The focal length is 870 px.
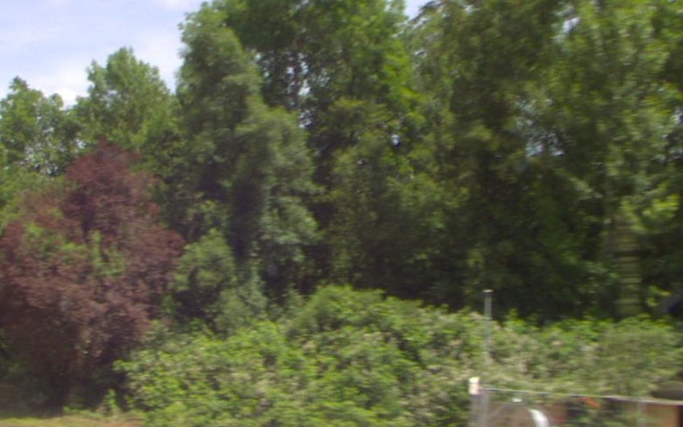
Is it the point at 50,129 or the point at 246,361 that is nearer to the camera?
the point at 246,361

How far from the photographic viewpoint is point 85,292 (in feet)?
88.1

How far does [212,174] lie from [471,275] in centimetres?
1014

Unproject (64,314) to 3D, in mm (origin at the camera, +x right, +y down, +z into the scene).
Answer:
(-8800, 3035, 26418)

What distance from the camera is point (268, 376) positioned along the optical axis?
89.3 feet

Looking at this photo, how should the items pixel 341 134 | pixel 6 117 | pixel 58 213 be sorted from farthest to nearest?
pixel 6 117
pixel 341 134
pixel 58 213

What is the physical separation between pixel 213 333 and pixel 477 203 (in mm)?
11125

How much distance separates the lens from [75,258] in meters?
27.4

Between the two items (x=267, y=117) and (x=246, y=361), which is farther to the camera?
(x=267, y=117)

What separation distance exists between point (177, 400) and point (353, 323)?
6519 millimetres

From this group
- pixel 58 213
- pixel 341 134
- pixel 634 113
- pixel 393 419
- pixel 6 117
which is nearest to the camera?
pixel 393 419

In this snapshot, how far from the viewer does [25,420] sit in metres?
26.5

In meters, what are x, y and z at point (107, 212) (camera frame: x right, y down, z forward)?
(-8.23, -0.10, 29.65)

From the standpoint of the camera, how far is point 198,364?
28068 mm

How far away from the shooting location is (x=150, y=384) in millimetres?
26750

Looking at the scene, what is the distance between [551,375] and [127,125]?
96.6ft

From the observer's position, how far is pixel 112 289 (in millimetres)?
28513

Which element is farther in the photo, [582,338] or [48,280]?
[582,338]

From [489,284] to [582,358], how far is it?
17.4 feet

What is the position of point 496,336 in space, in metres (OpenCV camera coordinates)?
(4.80, 3.78, 28.45)

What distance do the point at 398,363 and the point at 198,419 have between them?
6642mm

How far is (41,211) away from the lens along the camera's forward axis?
100ft

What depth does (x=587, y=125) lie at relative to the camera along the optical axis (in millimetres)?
29340
